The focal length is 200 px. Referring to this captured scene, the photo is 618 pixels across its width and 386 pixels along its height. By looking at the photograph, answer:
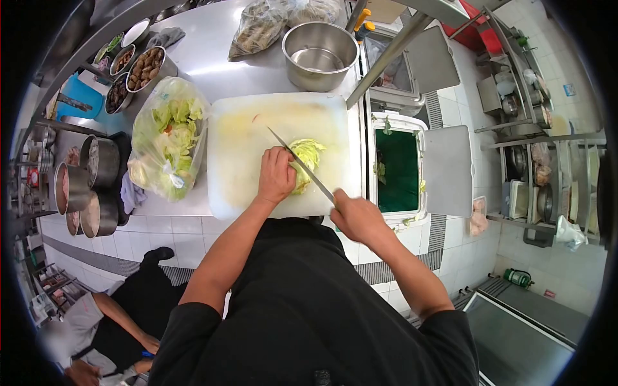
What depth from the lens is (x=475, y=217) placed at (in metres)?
1.452

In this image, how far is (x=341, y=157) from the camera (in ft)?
1.719

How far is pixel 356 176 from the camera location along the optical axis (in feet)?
1.802

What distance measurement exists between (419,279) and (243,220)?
371 mm

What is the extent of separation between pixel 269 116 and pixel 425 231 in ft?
5.339

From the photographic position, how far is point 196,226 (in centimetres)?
137.0

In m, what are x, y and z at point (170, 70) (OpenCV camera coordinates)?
(-0.457, -0.421, 0.421)

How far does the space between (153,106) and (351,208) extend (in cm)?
51.2

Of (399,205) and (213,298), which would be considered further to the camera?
(399,205)

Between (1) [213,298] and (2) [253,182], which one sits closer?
(1) [213,298]

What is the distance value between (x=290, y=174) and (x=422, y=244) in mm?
1589

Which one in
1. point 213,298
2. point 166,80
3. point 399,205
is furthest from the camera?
point 399,205

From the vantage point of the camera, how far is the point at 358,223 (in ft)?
1.152

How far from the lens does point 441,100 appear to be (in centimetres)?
148.0

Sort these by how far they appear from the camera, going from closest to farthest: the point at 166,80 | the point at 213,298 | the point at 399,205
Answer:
1. the point at 213,298
2. the point at 166,80
3. the point at 399,205

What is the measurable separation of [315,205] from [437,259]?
1.685 m

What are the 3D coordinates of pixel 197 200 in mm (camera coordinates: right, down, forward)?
(-366, 4, 570)

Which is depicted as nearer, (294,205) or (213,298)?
(213,298)

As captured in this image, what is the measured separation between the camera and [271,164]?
43.5 cm

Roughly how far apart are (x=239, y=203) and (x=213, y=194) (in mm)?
81

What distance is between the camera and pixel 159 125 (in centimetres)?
38.9

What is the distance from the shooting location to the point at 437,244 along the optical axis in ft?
5.079

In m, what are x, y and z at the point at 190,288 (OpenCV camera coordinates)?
(-0.204, 0.152, 0.268)
